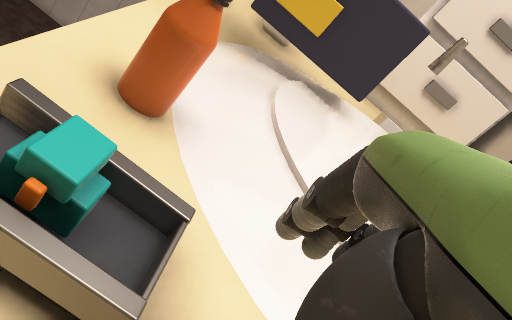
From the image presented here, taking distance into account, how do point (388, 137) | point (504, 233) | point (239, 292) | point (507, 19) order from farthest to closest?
point (507, 19), point (239, 292), point (388, 137), point (504, 233)

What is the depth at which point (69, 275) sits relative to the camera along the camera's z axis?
0.20 meters

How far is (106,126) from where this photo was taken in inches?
13.89

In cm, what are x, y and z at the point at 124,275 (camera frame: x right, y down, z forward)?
(-7.6, 6.7, 25.2)

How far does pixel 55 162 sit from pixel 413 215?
17.9 cm

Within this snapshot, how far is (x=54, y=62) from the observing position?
366 millimetres

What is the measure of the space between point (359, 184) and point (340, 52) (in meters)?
0.55

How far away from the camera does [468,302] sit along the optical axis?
0.07 m

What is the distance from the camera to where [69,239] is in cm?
24.4

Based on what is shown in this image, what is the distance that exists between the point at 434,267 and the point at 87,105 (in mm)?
333

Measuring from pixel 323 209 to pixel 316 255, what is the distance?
5.3 cm

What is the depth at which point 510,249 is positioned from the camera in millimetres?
64

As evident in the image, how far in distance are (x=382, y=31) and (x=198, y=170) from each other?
1.237 ft

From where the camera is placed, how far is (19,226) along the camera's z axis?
20.4 cm

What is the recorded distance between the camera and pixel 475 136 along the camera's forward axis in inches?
41.91

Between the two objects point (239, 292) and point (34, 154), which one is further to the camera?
point (239, 292)

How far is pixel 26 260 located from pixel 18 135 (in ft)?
0.33

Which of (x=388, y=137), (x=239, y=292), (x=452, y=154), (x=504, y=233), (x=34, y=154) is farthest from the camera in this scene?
(x=239, y=292)

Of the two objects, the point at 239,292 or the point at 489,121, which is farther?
the point at 489,121

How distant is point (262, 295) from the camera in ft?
1.09

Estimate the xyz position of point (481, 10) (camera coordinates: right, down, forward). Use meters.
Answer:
(0.486, -0.322, 0.941)

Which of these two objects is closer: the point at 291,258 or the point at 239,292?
the point at 239,292

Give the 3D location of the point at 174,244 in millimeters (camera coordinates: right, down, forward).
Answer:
(-49, 51, 265)
